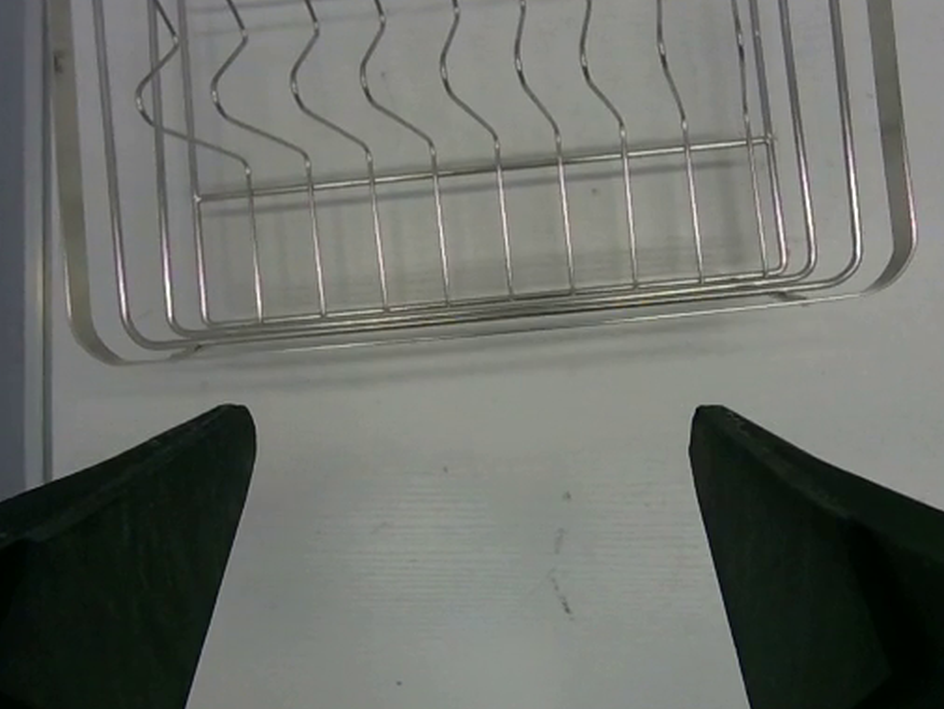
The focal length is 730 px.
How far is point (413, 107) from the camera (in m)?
0.37
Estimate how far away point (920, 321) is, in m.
0.36
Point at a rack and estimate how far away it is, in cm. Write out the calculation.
Location: (390, 114)
Edge pixels: (54, 124), (895, 64)
Size in pixels = √((895 - 54)² + (124 - 64)²) = 843 px
Real size ≈ 43.6 cm
Distance = focal length · real size / size in pixels = 730 · 43.6 / 843 = 37.8 cm
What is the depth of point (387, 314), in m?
0.37
